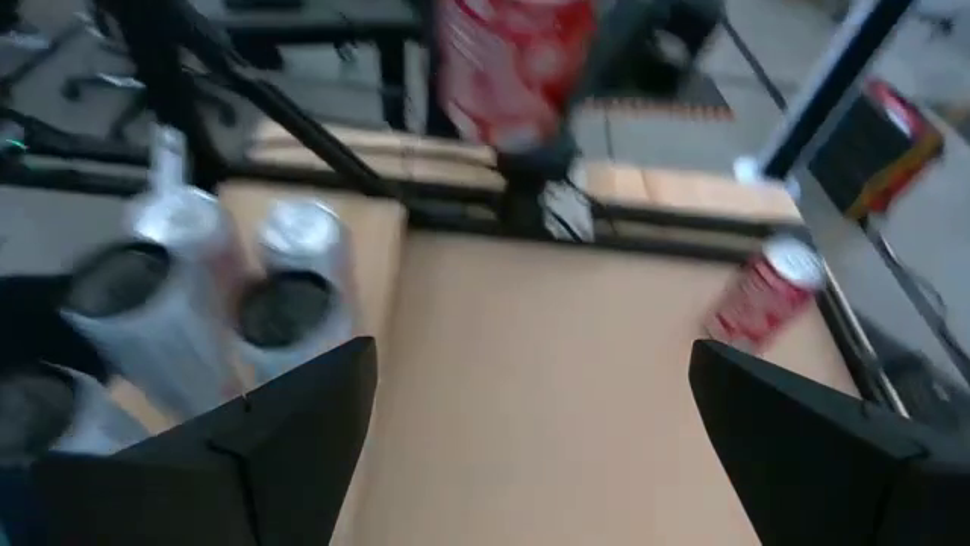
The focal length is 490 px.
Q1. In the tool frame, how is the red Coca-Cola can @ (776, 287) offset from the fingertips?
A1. right 9.9 inches, then down 4.2 inches, then forward 12.5 inches

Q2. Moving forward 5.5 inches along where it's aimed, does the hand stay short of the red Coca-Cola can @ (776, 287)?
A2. yes

